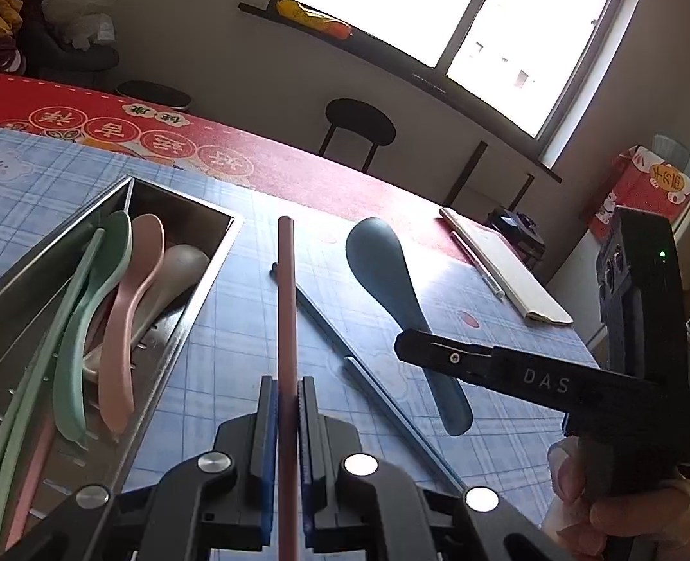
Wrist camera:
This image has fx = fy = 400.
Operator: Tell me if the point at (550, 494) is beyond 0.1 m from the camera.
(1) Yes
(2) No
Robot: 1
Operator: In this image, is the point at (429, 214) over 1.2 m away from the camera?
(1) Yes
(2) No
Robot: 2
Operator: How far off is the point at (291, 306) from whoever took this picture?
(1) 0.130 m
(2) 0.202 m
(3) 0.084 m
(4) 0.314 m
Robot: 1
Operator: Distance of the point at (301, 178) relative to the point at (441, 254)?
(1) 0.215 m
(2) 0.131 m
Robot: 1
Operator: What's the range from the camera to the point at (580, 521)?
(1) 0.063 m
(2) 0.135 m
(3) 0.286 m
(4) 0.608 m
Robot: 2
